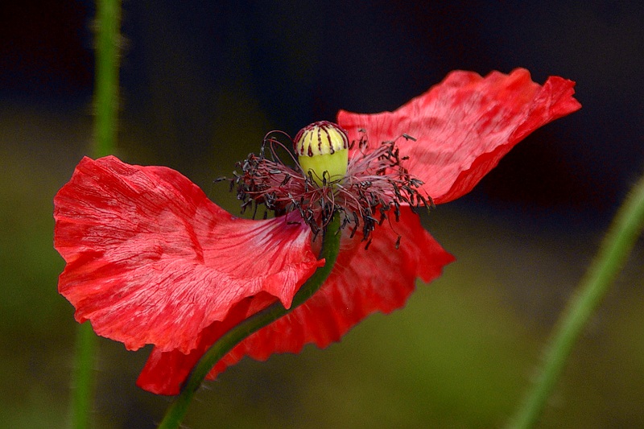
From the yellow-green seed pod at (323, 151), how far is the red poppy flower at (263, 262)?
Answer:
0.021 m.
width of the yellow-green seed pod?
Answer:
0.009 m.
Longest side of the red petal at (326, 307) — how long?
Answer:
0.059 m.
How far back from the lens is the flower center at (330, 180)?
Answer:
0.209 m.
